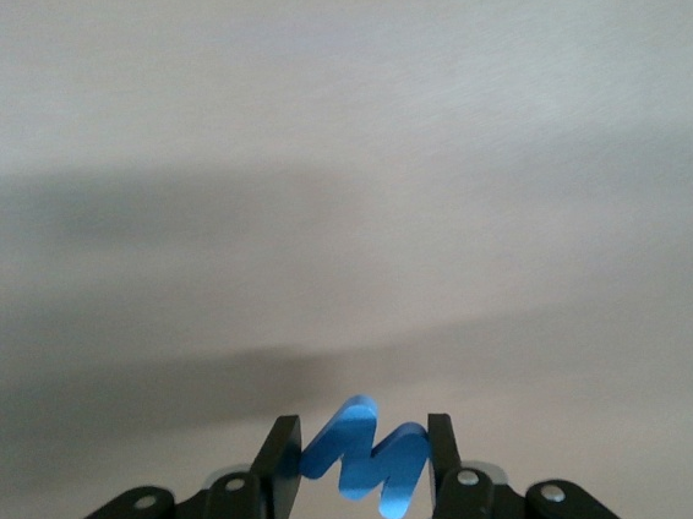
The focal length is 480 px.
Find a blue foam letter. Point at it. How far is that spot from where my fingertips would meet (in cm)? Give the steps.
Where the fingertips would meet: pixel (363, 436), depth ≈ 16.4 cm
Blue foam letter: pixel (396, 460), depth ≈ 15.0 cm
Forward = object depth − fingertip depth = 15.0 − 16.4 = -1.4 cm
Right of the fingertips ≈ 1.1 cm
Down from the fingertips ≈ 0.3 cm
Total distance = √(forward² + right² + down²) = √((-1.4)² + 1.1² + 0.3²) = 1.8 cm
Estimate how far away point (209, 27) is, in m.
0.187
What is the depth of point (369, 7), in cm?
19.4
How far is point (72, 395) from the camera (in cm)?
21.3
